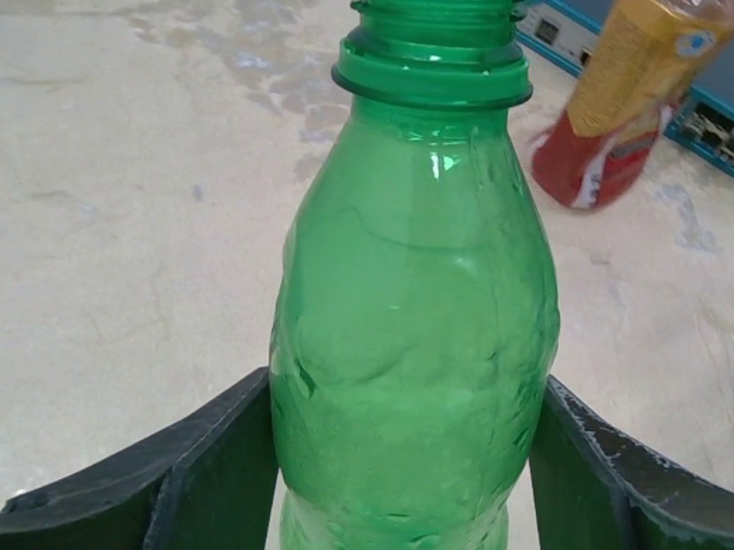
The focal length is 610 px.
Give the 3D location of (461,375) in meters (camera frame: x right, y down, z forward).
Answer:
(0.016, 0.017, 0.102)

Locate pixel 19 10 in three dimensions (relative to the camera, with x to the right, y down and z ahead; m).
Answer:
(-0.203, -0.156, 0.385)

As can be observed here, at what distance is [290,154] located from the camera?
357 mm

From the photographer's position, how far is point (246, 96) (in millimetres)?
376

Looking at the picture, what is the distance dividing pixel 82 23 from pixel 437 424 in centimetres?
38.0

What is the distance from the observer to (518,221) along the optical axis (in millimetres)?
104

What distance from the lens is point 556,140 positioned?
1.094 ft

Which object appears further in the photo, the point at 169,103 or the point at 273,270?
the point at 169,103

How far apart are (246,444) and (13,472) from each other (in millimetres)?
184

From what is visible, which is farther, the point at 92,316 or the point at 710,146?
the point at 710,146

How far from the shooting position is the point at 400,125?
0.314ft

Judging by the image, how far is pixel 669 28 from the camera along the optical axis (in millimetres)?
259

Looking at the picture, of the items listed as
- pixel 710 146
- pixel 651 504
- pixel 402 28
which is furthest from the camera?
pixel 710 146

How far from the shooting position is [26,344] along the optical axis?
0.280 meters

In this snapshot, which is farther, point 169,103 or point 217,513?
point 169,103

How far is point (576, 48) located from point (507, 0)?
0.369m

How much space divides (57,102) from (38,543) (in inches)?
13.64

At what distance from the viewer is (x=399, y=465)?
0.109 metres

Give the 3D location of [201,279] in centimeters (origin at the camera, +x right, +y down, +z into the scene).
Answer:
(-7.9, 0.2, 30.7)

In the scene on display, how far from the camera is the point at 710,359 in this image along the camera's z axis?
0.322 m

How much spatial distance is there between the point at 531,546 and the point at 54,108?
0.331 meters

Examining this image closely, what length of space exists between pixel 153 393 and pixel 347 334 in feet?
0.648

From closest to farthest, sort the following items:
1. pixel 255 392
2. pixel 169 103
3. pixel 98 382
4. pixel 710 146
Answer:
1. pixel 255 392
2. pixel 98 382
3. pixel 169 103
4. pixel 710 146
